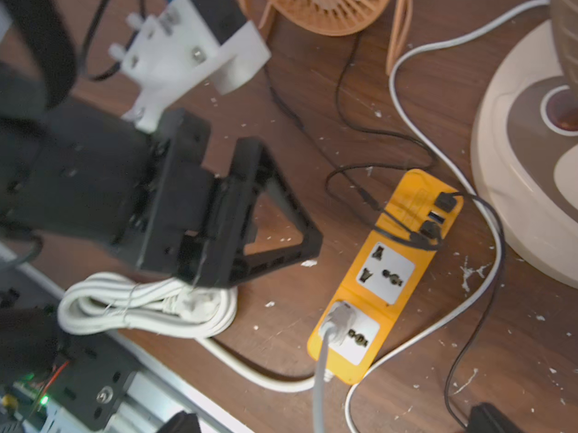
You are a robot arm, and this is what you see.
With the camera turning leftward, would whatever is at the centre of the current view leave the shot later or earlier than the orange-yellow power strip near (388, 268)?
Later.
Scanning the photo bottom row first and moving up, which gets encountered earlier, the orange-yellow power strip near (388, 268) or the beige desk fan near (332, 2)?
The orange-yellow power strip.
